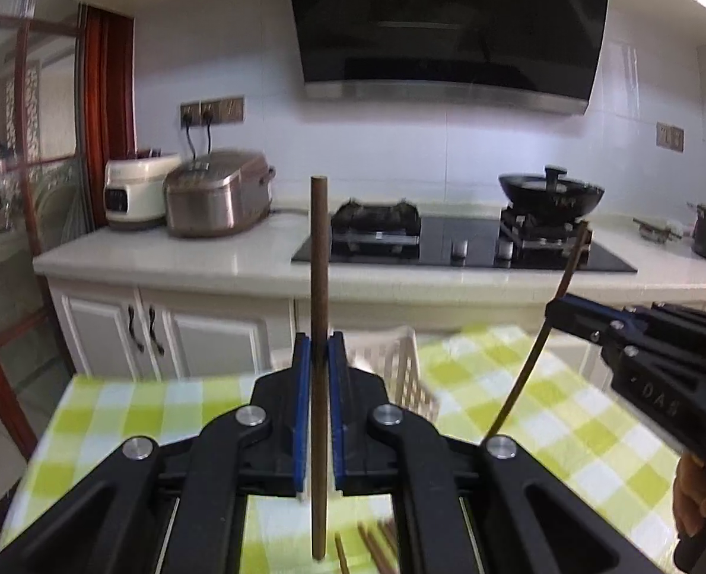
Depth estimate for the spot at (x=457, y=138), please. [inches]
42.4
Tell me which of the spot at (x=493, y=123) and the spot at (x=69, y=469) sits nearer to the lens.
spot at (x=69, y=469)
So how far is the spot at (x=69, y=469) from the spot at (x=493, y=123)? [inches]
52.3
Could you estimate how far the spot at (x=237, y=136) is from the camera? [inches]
44.8
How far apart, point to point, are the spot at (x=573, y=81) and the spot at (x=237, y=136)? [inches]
44.3
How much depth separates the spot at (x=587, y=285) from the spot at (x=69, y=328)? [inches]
8.6
